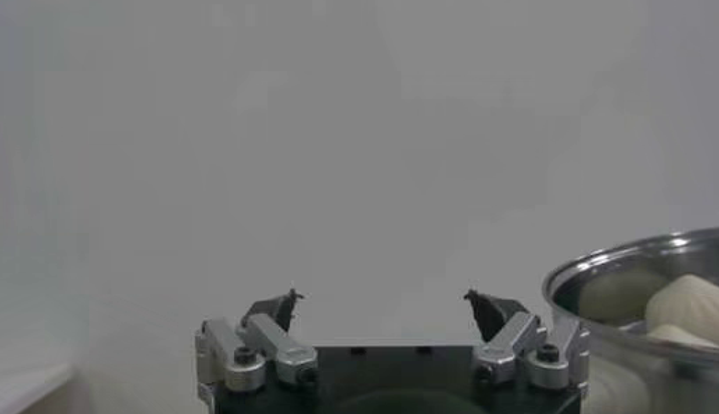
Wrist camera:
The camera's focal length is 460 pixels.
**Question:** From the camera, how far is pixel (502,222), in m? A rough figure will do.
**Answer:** 0.61 metres.

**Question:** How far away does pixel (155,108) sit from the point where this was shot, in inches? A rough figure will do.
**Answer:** 24 inches.

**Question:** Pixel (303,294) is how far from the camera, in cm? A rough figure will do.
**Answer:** 63 centimetres.

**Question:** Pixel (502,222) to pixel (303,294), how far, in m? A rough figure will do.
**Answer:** 0.29 metres.

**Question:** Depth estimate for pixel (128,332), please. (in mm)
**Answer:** 651 millimetres.

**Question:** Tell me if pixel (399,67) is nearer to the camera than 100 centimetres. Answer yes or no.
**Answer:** Yes.

